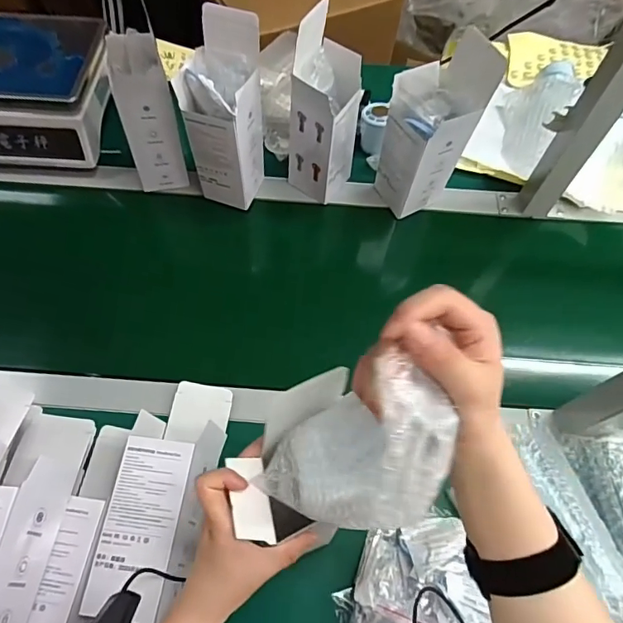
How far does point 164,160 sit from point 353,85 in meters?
0.28

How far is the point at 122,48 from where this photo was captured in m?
0.59

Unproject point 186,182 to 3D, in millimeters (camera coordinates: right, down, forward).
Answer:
(-190, -195, 714)

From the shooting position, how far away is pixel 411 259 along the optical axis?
0.85 metres

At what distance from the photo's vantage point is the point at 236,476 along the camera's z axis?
0.35m

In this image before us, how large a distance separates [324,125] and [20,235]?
0.67 meters

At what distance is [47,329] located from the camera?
98.3 cm

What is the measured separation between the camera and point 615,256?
3.148ft

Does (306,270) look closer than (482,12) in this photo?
Yes

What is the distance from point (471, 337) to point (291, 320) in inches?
24.78

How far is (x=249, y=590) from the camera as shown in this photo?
13.54 inches

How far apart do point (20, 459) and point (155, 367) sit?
1.171 ft

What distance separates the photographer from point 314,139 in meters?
0.64

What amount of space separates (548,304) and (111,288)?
96.5 centimetres

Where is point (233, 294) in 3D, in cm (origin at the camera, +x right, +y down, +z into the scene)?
(-14.0, -3.1, 83.9)

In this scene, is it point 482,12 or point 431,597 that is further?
point 482,12

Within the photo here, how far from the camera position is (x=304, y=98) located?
591mm

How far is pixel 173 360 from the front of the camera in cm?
82.5

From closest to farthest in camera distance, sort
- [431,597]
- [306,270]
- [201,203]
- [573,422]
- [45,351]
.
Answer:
[431,597], [573,422], [201,203], [306,270], [45,351]

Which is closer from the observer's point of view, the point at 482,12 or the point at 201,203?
the point at 201,203

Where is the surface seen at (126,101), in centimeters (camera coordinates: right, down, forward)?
(-23.1, -26.1, 58.7)

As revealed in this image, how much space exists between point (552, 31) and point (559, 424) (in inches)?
53.28

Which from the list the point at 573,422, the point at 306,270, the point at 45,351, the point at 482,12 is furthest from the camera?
the point at 482,12
